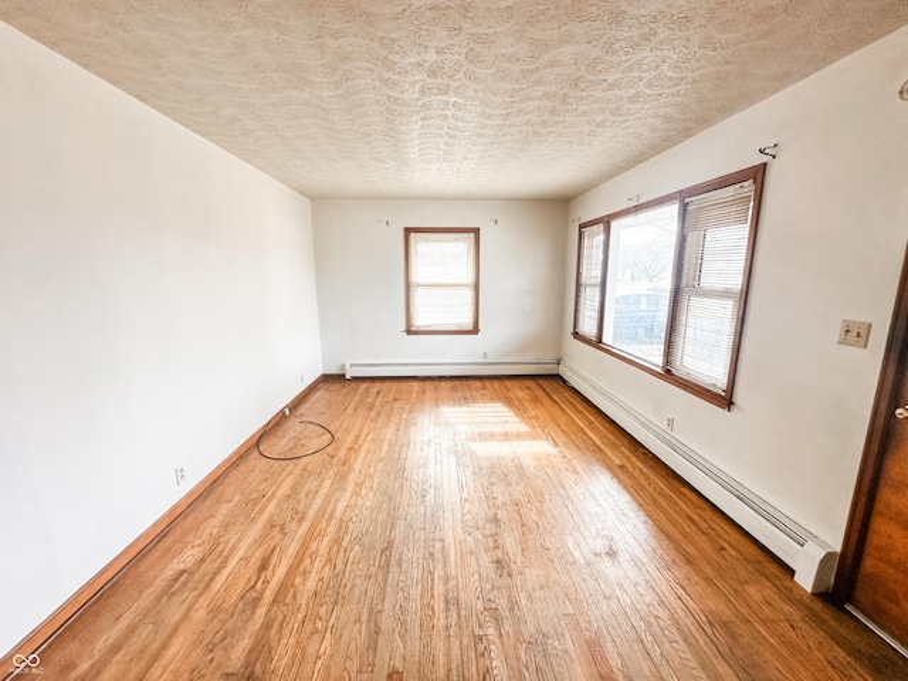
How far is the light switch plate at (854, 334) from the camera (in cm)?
151.1
